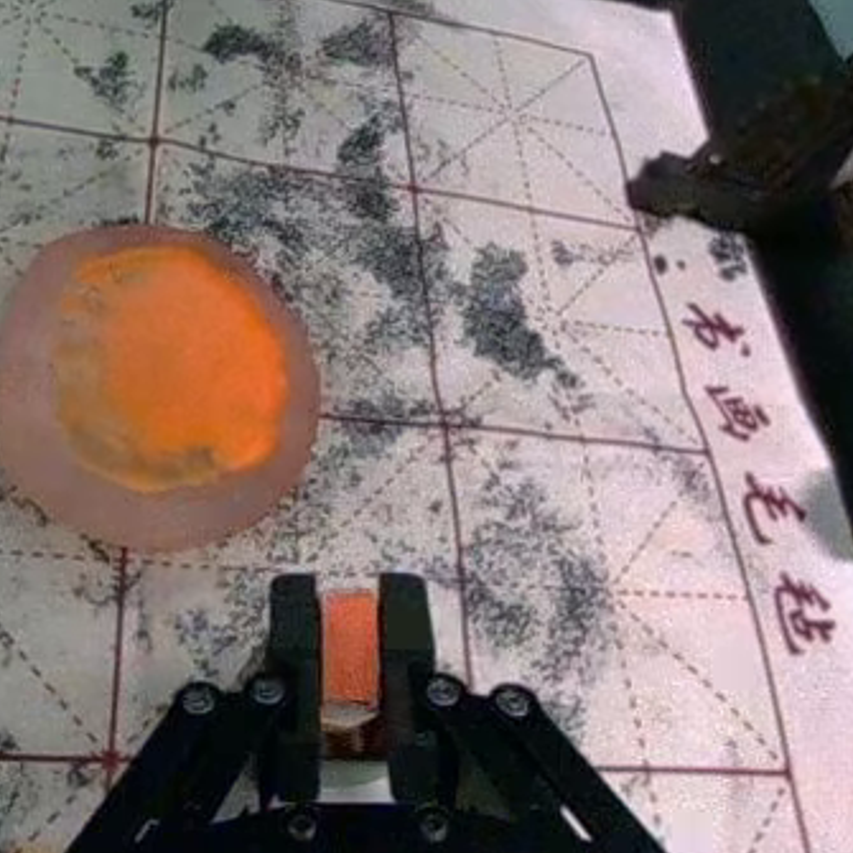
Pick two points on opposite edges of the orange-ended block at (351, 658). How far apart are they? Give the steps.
Real size ≈ 1.6 cm
Endpoints: (351, 592), (351, 701)
Size in the image = 701 - 592 = 109 px
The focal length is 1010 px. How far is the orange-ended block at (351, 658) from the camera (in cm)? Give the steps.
Depth = focal length · real size / size in the image = 1010 · 1.6 / 109 = 14.8 cm
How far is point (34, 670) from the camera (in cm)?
25.0
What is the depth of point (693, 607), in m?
0.312
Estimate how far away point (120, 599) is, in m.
0.266
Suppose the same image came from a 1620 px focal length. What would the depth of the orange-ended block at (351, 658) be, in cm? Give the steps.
Depth = focal length · real size / size in the image = 1620 · 1.6 / 109 = 23.8 cm
